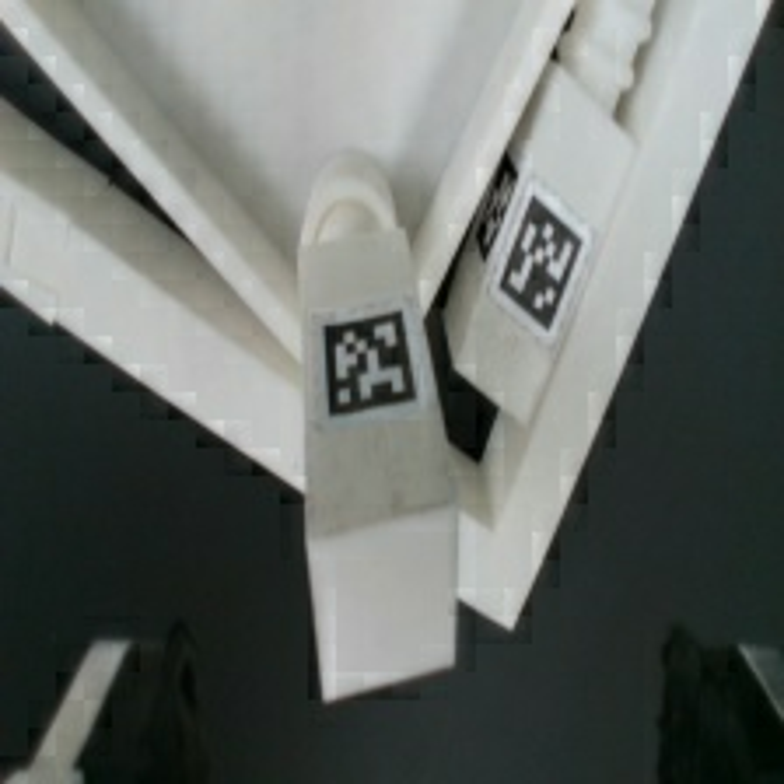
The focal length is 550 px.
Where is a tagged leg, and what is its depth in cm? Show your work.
Position in the image: (379, 439)
Edges: (306, 429), (442, 426)
Apparent size = sqrt((442 - 306)^2 + (429 - 426)^2) = 136 px
True size: about 3.0 cm
Depth = focal length * true size / apparent size = 550 * 3.0 / 136 = 12.1 cm
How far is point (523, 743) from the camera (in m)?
0.27
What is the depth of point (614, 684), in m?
0.26
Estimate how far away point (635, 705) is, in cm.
26.3
